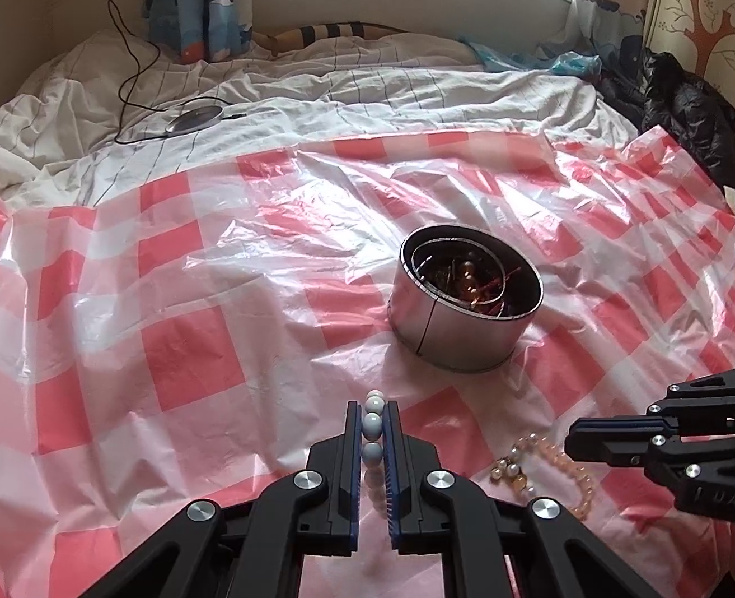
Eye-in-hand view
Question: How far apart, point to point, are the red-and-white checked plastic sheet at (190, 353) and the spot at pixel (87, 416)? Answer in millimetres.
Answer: Around 84 millimetres.

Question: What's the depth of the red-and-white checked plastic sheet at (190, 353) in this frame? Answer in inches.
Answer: Around 7.4 inches.

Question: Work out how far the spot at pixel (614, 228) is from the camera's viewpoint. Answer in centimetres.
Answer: Around 31.8 centimetres.

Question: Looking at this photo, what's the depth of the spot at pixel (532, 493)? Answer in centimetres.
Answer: Around 15.7 centimetres.

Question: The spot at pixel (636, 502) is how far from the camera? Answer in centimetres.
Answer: Around 14.0 centimetres.

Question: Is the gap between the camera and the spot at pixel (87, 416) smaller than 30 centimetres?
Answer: Yes.

